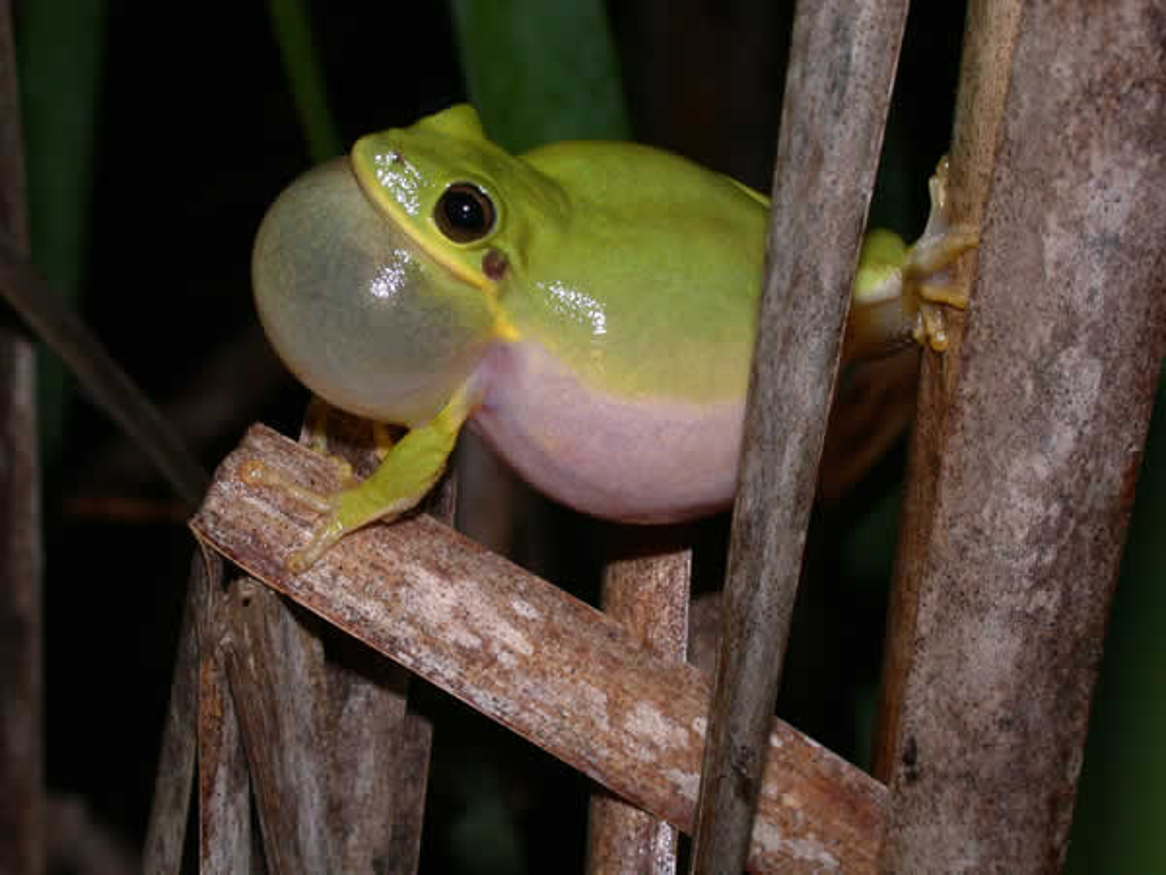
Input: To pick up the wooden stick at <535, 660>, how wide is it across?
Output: It's about 1.0 centimeters across.
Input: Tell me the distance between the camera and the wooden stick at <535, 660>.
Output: Maybe 15.8 centimeters.
